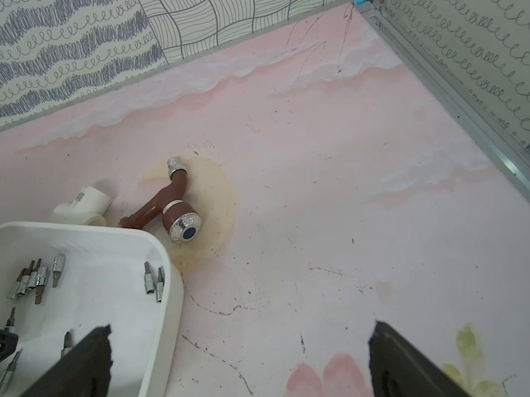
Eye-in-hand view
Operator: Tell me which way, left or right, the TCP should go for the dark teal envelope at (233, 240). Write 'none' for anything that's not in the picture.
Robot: none
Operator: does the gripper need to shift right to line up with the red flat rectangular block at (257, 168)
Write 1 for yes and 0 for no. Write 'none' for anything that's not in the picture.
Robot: none
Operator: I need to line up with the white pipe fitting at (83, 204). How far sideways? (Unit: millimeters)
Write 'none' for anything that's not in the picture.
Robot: 187 to the left
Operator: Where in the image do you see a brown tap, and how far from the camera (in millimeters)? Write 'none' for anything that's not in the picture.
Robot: (165, 206), 309 mm
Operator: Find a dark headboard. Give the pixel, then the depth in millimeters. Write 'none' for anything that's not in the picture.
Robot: none
